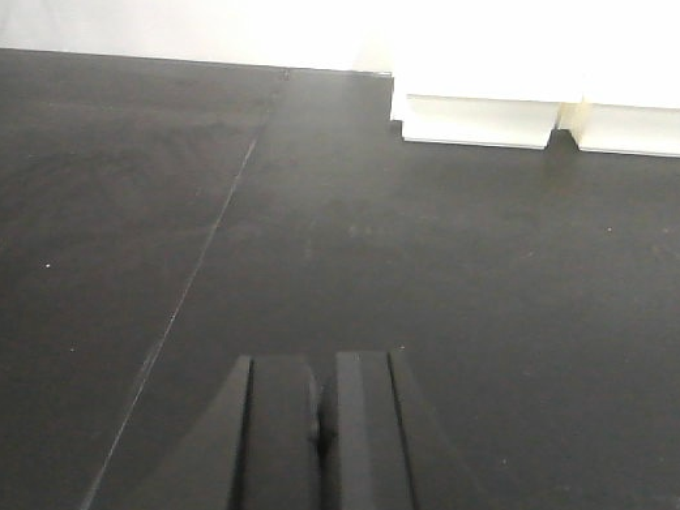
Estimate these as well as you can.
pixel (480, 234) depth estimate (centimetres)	46.1
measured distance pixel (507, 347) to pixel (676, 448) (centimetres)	9.1
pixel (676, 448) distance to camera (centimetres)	30.9
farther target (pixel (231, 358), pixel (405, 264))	pixel (405, 264)
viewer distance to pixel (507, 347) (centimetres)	36.0
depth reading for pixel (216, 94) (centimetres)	67.6
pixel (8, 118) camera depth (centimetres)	59.9
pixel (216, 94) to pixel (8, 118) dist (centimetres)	20.2
